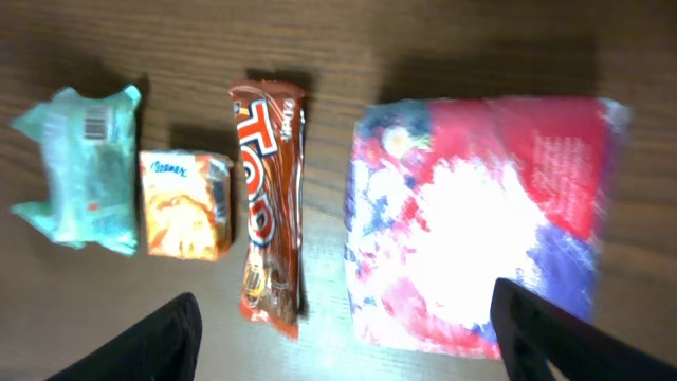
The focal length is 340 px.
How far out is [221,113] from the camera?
0.785 ft

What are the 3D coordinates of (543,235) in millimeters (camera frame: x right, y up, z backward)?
(95, -21, -156)

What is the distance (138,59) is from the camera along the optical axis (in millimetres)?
245

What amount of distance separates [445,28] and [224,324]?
0.865 ft

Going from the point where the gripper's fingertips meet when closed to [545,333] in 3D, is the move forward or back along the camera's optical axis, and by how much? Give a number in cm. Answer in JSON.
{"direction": "back", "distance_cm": 2.2}

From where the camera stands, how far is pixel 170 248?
23.5 cm

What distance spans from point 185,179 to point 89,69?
126mm

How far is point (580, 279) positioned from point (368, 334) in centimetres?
10.7

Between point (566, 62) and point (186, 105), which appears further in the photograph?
point (186, 105)

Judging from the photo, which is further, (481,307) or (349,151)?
(349,151)

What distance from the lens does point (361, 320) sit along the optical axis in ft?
0.612

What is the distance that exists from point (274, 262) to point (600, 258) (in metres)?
0.203

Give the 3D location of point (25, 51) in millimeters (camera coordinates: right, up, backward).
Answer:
(-239, 106, -263)

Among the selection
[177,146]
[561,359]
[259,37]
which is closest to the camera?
[561,359]

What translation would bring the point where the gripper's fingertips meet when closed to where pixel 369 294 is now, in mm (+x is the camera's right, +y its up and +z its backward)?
(18, -21, -87)

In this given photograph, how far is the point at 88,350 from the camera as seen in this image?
1.006ft

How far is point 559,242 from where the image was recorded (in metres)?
0.155

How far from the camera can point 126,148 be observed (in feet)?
0.802

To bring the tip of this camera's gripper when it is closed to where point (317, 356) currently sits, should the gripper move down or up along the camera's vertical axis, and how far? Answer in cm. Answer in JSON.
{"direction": "down", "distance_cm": 9.2}

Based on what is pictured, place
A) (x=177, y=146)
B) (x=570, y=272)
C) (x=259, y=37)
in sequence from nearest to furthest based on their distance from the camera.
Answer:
(x=570, y=272)
(x=259, y=37)
(x=177, y=146)

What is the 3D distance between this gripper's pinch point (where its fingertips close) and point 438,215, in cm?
8.8

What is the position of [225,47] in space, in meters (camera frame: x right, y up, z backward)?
(-0.074, 0.096, -0.230)

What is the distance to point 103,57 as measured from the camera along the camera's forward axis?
25.0cm

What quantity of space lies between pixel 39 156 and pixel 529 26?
368 mm

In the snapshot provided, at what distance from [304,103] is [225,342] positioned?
19.8cm

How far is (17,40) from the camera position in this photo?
0.263 metres
